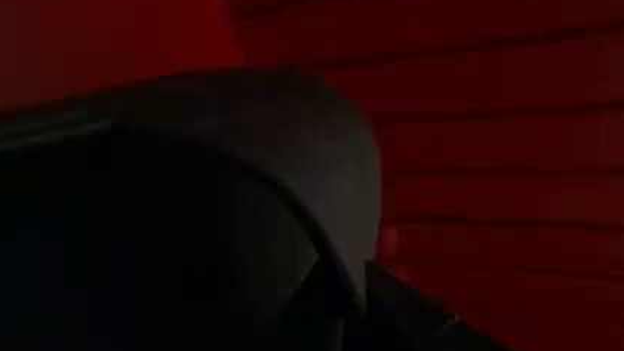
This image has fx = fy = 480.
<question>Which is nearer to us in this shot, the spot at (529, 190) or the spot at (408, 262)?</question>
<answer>the spot at (529, 190)</answer>
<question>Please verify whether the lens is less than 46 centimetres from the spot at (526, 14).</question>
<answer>yes</answer>
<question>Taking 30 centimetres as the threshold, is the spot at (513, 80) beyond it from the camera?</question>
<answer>no</answer>
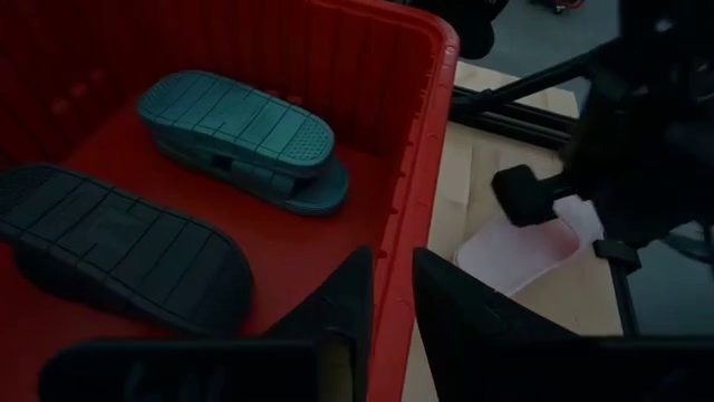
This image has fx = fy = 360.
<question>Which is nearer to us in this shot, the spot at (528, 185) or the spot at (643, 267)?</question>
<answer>the spot at (528, 185)</answer>
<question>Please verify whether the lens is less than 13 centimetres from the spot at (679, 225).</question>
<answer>no</answer>
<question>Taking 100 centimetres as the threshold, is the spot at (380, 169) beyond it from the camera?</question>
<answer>no</answer>
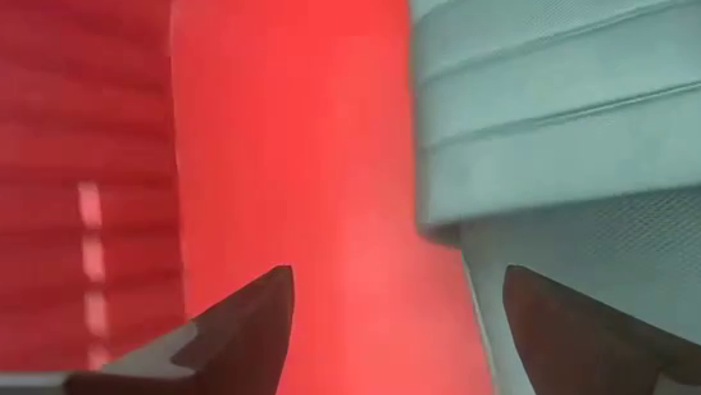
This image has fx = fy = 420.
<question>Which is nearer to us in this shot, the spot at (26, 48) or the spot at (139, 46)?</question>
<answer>the spot at (26, 48)</answer>
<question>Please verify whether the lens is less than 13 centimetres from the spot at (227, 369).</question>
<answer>yes</answer>
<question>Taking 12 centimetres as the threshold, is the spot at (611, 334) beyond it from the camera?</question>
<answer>no</answer>
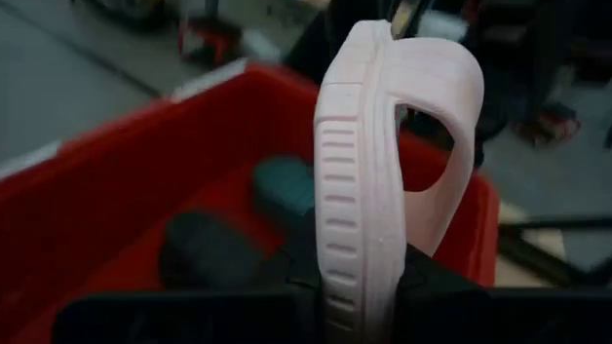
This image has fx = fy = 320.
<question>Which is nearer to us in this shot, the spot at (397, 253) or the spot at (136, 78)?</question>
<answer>the spot at (397, 253)</answer>
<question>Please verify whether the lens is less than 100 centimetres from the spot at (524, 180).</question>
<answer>no</answer>
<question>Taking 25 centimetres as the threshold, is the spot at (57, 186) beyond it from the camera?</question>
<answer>yes</answer>
